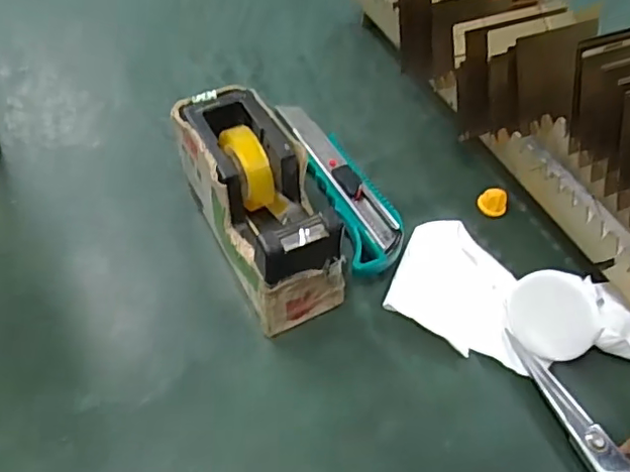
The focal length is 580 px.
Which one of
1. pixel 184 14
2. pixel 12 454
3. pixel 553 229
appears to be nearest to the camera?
pixel 12 454

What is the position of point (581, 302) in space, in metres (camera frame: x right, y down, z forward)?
(0.153, 0.038, 0.336)

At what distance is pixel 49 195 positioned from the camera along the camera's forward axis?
40.2cm

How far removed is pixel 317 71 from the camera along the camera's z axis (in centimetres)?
51.3

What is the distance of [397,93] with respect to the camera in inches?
19.77

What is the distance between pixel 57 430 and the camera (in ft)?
0.997

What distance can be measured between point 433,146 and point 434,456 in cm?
24.2

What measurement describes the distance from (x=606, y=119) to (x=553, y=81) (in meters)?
0.085

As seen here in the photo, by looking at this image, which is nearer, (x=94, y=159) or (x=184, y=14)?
(x=94, y=159)

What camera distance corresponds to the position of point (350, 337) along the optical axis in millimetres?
355

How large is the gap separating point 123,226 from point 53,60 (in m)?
0.166

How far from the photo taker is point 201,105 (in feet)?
1.184

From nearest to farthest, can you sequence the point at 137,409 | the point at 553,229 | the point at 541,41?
the point at 137,409 < the point at 553,229 < the point at 541,41

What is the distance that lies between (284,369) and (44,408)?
13.0 centimetres

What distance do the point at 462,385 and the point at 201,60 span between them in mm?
341

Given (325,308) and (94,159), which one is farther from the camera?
(94,159)

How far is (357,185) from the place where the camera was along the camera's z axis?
40.7 centimetres

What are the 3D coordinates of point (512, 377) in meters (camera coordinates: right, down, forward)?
(0.118, 0.085, 0.349)

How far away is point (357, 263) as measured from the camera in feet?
1.190

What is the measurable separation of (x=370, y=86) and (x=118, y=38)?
0.718 ft

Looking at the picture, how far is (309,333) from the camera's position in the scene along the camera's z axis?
1.172ft

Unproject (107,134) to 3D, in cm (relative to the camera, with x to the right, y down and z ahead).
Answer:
(-15.6, -7.6, 43.8)

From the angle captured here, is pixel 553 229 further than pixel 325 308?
Yes
